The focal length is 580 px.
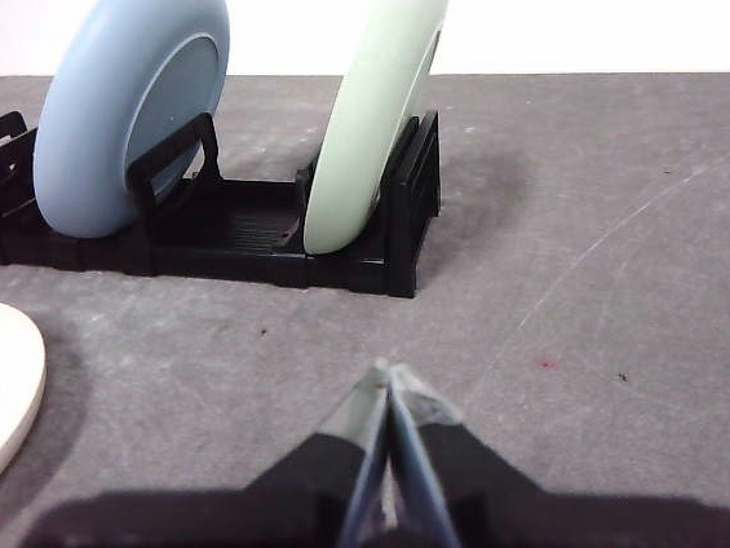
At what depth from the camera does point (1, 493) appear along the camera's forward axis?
0.269 meters

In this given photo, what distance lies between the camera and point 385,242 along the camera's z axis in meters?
0.349

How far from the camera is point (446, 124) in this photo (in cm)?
59.7

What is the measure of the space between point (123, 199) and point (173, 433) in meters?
0.168

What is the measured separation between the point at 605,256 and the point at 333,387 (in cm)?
20.1

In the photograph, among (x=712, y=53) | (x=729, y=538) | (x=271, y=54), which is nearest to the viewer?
(x=729, y=538)

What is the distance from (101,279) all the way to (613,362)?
33.1 cm

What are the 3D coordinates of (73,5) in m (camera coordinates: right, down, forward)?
(-0.414, -0.381, 0.844)

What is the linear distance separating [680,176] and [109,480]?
1.466 ft

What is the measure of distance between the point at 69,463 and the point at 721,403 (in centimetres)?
30.6

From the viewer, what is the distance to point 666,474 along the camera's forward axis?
24.1cm

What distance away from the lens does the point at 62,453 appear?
28.5cm

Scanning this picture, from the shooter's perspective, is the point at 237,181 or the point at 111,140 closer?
the point at 111,140

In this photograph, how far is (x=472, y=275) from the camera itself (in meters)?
0.374

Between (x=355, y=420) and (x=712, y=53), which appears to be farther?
(x=712, y=53)

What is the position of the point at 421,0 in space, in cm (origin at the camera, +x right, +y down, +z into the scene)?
(2.7, -13.2, 27.9)

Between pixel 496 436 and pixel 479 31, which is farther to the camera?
pixel 479 31

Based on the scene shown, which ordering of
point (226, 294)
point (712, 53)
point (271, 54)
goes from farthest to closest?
point (271, 54) > point (712, 53) > point (226, 294)

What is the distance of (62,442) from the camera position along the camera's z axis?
291 millimetres

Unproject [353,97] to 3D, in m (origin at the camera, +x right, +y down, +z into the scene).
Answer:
(-0.005, -0.082, 0.269)

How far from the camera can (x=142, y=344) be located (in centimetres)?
34.8

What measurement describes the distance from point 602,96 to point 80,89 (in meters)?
0.524

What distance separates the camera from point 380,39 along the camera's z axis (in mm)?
267
